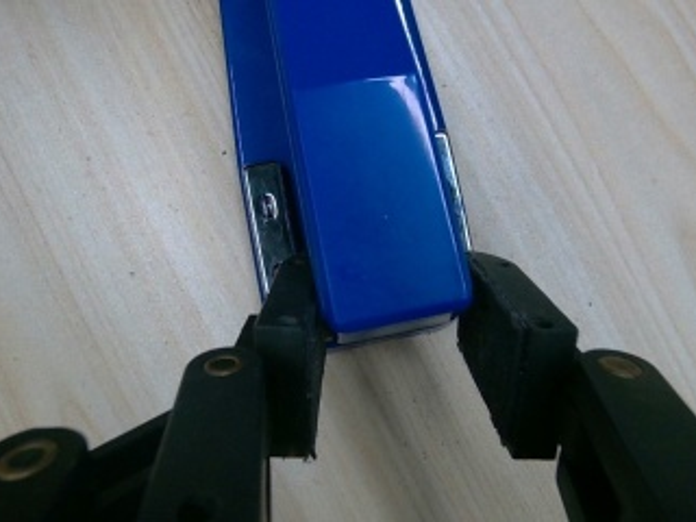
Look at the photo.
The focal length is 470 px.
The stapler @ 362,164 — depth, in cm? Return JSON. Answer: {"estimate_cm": 8.4}
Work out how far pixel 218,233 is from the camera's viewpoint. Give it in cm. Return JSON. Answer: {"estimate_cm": 13.3}
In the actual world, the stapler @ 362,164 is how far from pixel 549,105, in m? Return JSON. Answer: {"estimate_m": 0.084}
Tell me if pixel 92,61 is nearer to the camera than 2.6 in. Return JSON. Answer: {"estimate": false}
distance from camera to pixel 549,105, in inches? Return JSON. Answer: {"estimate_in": 5.4}
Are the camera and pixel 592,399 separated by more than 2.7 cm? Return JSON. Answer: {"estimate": true}
